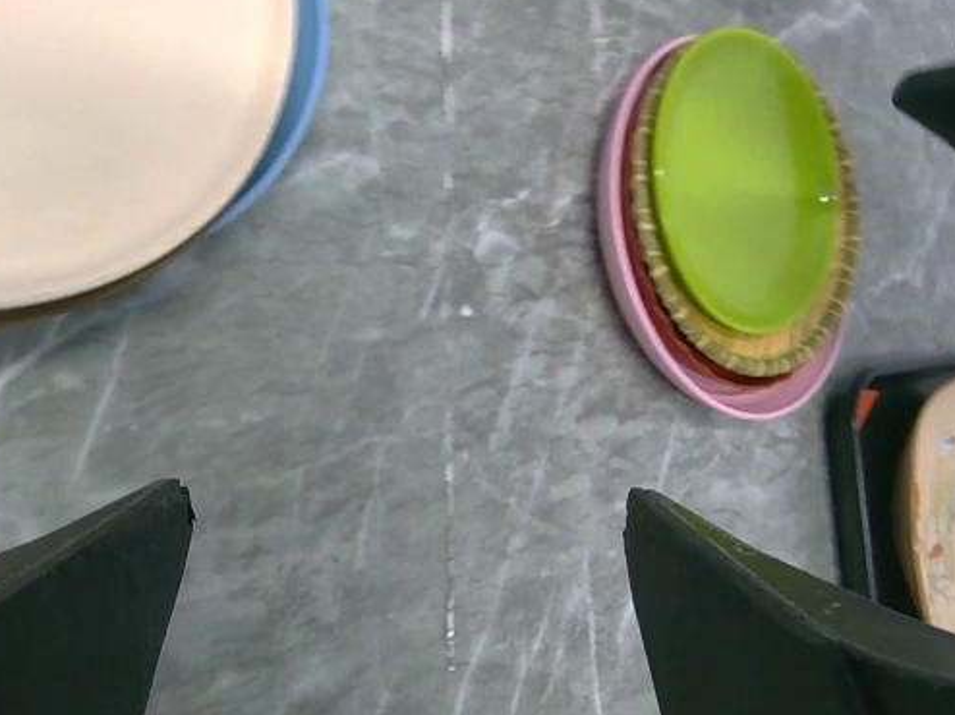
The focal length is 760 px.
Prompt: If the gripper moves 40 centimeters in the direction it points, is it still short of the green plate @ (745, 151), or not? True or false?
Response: False.

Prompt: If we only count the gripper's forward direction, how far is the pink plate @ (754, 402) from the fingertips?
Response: 174 millimeters.

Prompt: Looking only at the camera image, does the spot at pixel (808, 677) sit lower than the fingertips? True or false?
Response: True.

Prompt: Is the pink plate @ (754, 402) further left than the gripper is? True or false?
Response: False.

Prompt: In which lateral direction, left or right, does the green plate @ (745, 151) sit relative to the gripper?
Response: Right.

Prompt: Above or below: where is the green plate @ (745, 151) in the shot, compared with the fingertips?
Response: Above.

